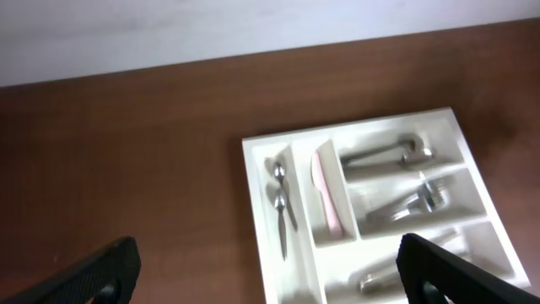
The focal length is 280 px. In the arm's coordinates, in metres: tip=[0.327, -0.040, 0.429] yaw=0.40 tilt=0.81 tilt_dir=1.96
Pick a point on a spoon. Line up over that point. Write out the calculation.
Spoon: at (280, 201)
Going straight down, the gripper lands at: (267, 253)
Error right in the image ~ 0.025 m
Error up in the image ~ 0.096 m
Image right, in the arm's axes = (cos(yaw), sin(yaw)) = (cos(0.40), sin(0.40)) = (0.921, 0.389)
Image up, in the arm's axes = (-sin(yaw), cos(yaw)) = (-0.389, 0.921)
Move = error right * image right + error up * image up = 0.025 * (0.921, 0.389) + 0.096 * (-0.389, 0.921) = (-0.014, 0.098) m
Target = tip + move = (0.327, -0.040) + (-0.014, 0.098) = (0.313, 0.058) m
Length of the move = sqrt((-0.014)**2 + 0.098**2) = 0.099 m
Lined up to begin with (within 0.02 m)? 0.099 >= 0.02, so no
